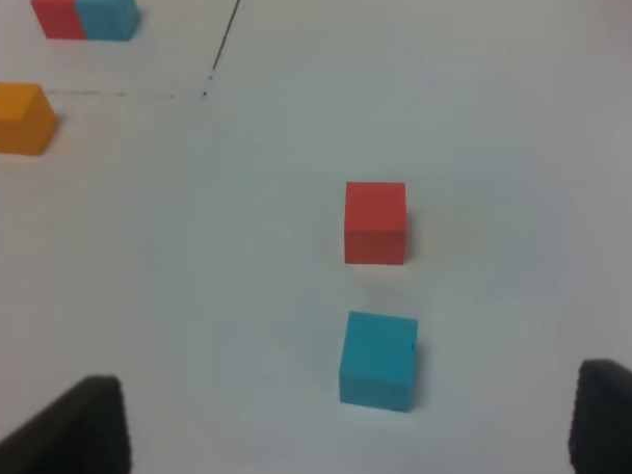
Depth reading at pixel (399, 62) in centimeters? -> 55.2cm
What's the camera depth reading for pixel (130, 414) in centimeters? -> 35.9cm
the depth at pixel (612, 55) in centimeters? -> 54.6cm
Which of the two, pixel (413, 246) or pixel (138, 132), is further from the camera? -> Pixel (138, 132)
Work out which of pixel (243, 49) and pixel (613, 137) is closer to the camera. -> Pixel (613, 137)
